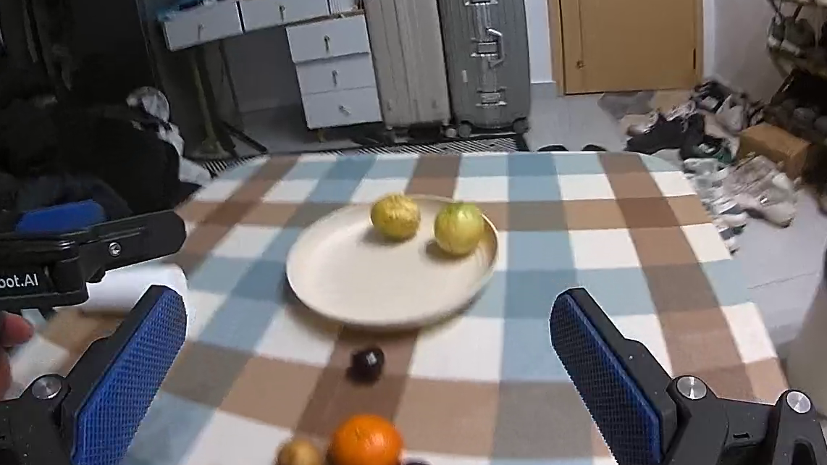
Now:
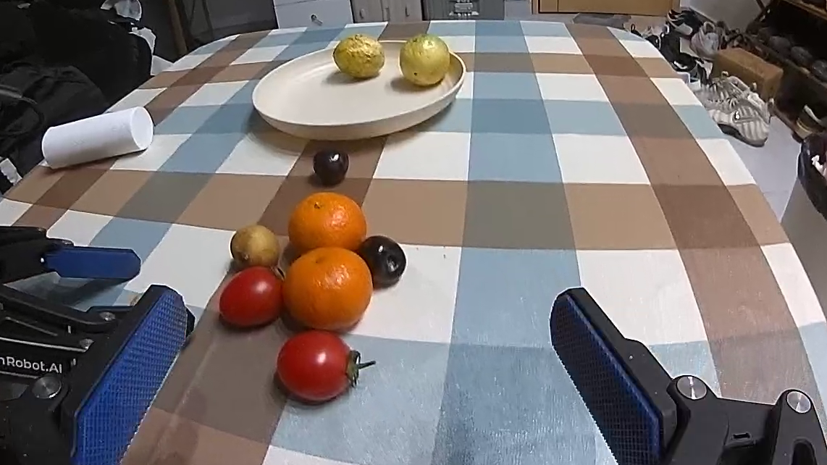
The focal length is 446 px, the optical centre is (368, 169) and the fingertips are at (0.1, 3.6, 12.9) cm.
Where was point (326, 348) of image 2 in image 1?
out of view
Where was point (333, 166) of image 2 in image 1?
[371, 367]
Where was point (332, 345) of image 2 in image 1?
out of view
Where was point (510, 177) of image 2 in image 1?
[541, 375]
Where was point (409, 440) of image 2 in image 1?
out of view
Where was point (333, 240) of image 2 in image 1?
out of view
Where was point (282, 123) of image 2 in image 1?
[319, 309]
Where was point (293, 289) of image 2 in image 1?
out of view
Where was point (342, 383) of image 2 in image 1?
out of view
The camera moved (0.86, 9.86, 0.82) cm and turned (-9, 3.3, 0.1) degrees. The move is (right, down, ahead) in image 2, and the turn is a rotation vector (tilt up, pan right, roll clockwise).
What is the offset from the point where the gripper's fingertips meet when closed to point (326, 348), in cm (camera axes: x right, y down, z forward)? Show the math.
In image 1: out of view, so can't triangulate
Depth by eye ~ 17.6 cm
Right of the camera ~ -1.7 cm
Down from the camera ~ 7.5 cm
Offset = (right, down, depth) - fingertips = (-1.7, 7.5, 17.6) - (0.1, 3.6, 12.9) = (-1.8, 3.9, 4.7) cm
Between the fingers? no
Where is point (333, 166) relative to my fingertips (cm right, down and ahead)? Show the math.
In image 1: (371, 367)
Lens distortion: too large to triangulate
Depth by eye ~ 31.8 cm
Right of the camera = (x - centre x) * depth / focal length = (333 - 368) * 31.8 / 446 = -2.5 cm
Down from the camera = (y - centre y) * depth / focal length = (166 - 169) * 31.8 / 446 = -0.2 cm
Offset = (right, down, depth) - fingertips = (-2.5, -0.2, 31.8) - (0.1, 3.6, 12.9) = (-2.6, -3.8, 18.9) cm
Between the fingers? no
